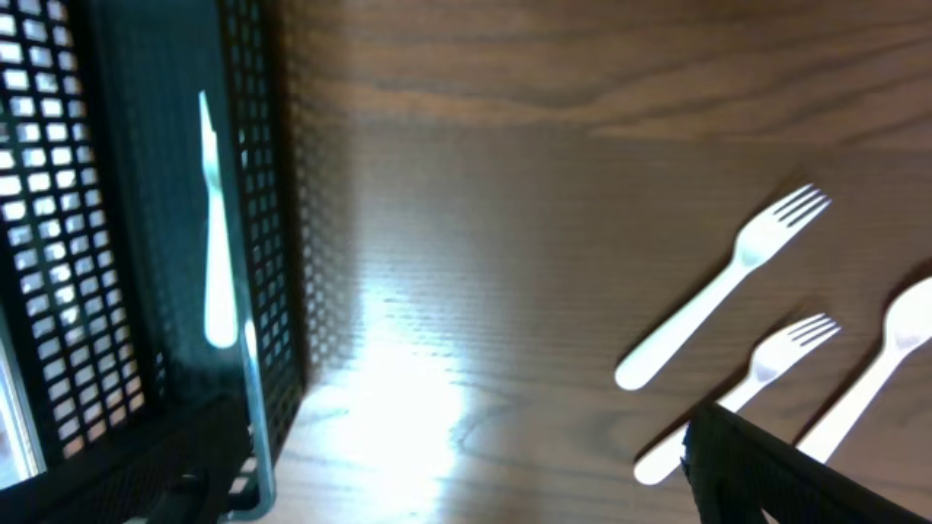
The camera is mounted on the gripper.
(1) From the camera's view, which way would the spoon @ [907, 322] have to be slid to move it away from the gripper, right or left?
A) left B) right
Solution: B
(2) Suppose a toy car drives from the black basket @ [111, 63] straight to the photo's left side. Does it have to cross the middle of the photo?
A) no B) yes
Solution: A
